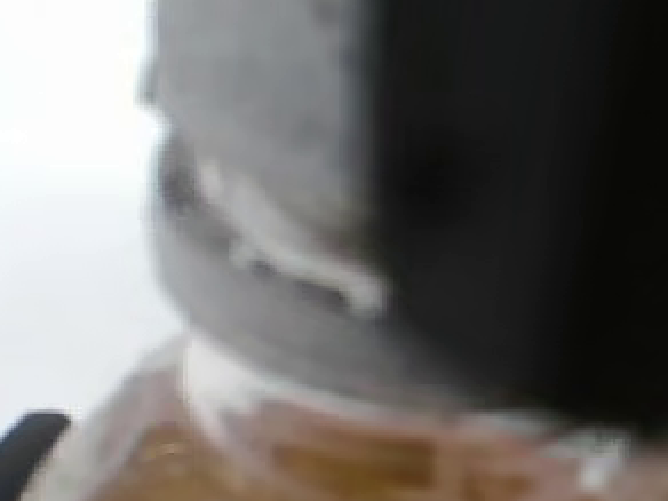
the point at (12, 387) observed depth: 354 millimetres.
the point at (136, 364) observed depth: 365 millimetres.
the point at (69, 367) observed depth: 364 millimetres.
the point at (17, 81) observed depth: 554 millimetres.
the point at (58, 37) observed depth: 605 millimetres.
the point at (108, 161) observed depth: 485 millimetres.
